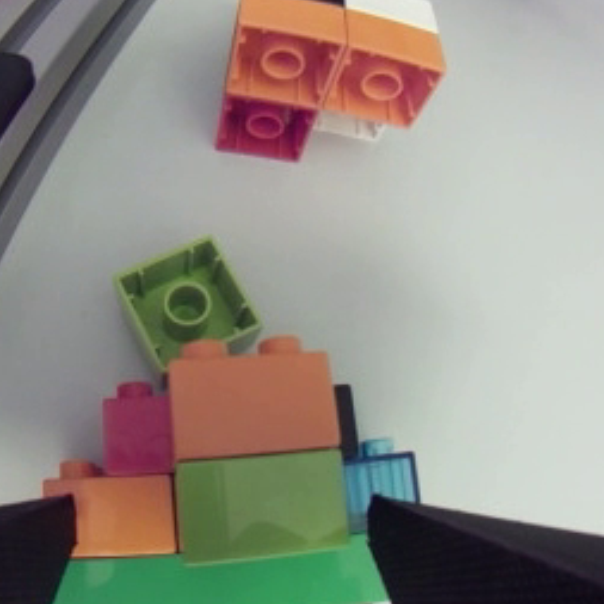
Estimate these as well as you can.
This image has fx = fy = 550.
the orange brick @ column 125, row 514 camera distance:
12 cm
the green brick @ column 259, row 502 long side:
3 cm
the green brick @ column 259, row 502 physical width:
2 cm
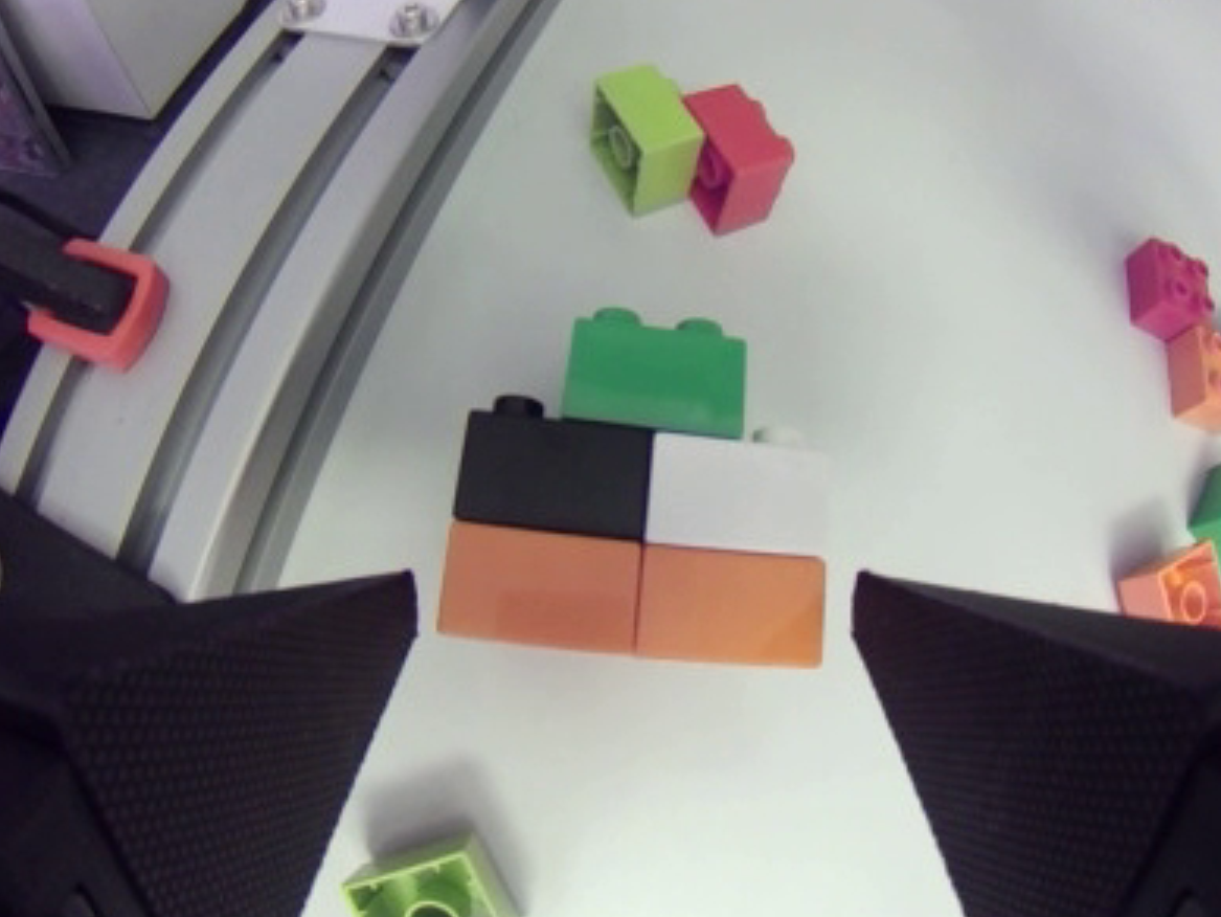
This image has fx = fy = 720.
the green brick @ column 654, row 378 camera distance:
13 cm
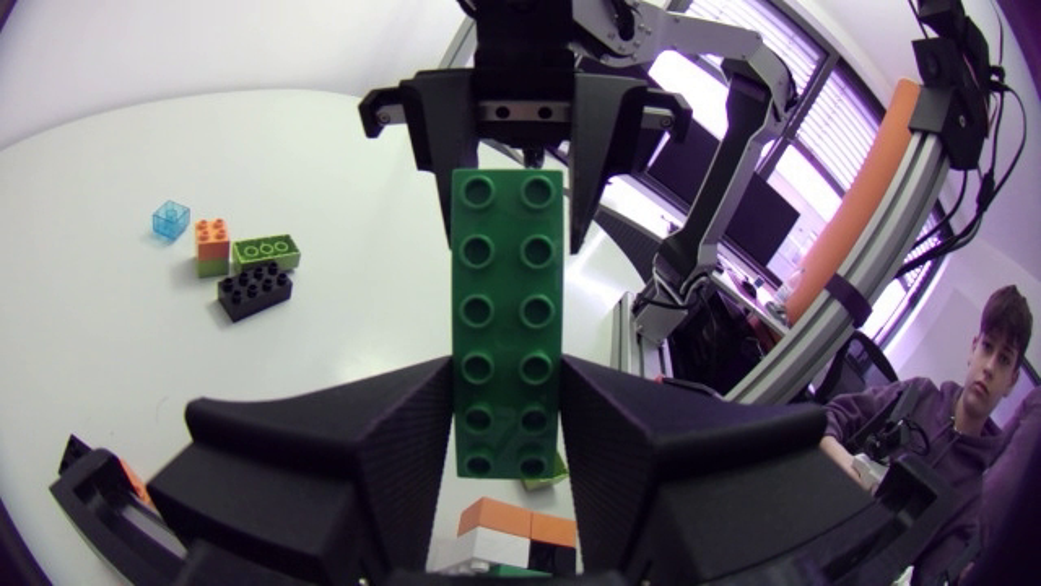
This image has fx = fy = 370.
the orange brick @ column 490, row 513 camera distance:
17 cm
